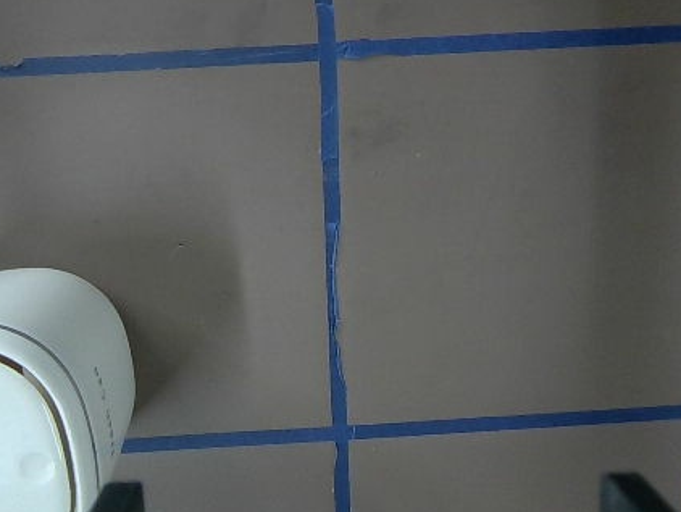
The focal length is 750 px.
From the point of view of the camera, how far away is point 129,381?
435 mm

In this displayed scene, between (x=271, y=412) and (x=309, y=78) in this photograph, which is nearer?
(x=309, y=78)

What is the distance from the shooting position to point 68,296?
402 millimetres

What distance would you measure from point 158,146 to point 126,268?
78 mm

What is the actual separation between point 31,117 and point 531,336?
1.085ft

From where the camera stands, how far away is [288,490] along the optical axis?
493 mm

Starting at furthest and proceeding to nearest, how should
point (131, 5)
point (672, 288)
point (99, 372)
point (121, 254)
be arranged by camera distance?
point (672, 288) > point (121, 254) > point (131, 5) > point (99, 372)

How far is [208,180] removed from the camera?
0.438 meters

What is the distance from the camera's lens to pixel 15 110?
0.420 metres

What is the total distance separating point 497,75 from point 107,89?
226 millimetres

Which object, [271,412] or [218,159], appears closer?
[218,159]

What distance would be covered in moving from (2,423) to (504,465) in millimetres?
316

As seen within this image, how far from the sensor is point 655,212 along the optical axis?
462 mm

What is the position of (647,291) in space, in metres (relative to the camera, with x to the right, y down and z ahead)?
(0.193, 0.022, 0.475)

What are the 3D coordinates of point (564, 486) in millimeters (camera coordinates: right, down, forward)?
(148, 152, 506)

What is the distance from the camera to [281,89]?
16.84 inches

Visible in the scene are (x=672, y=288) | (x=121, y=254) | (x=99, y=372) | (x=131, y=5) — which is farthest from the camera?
(x=672, y=288)

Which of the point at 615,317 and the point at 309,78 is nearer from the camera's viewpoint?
the point at 309,78

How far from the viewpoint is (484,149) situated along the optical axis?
0.445 metres

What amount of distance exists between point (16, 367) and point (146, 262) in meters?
0.136

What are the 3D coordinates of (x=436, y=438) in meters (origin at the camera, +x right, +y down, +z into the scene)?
(0.062, 0.118, 0.491)

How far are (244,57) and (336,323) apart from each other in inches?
6.70

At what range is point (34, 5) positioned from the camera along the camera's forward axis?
40.6 centimetres
